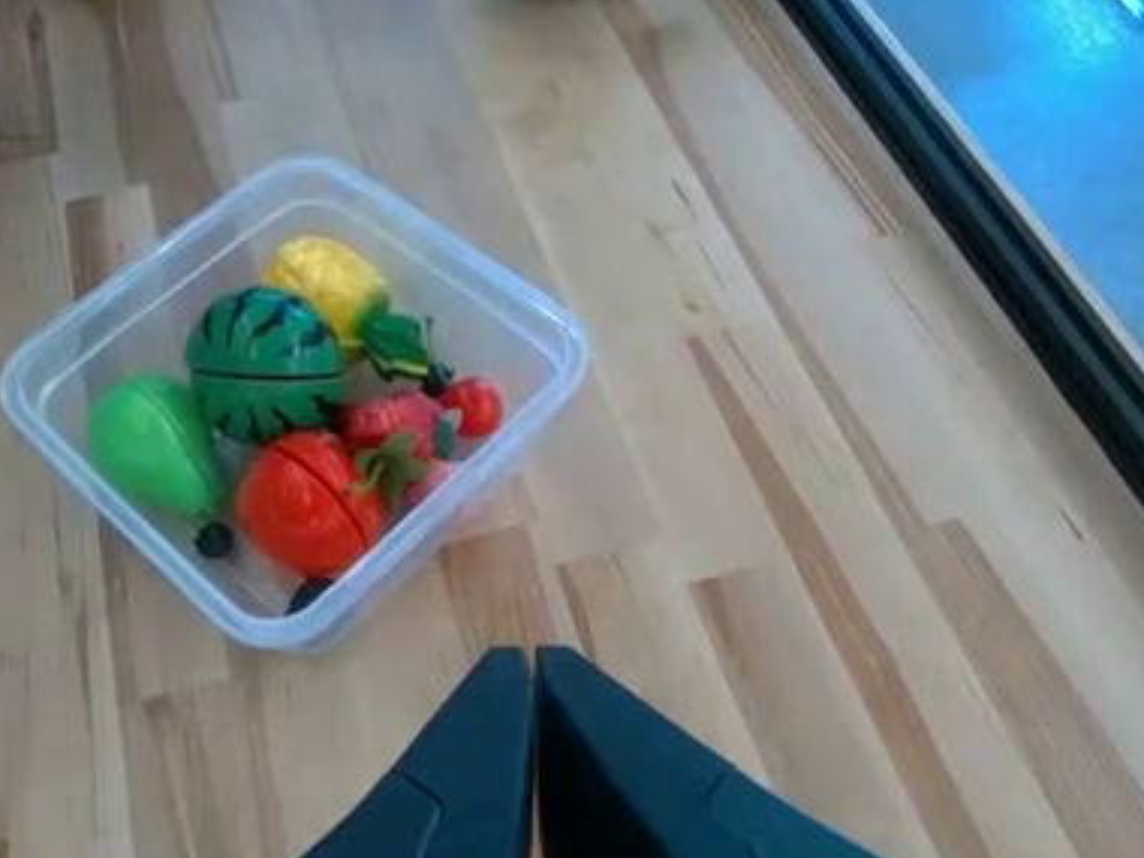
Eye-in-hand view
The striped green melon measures 5.6 centimeters across.
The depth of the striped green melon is 36.7 centimeters.
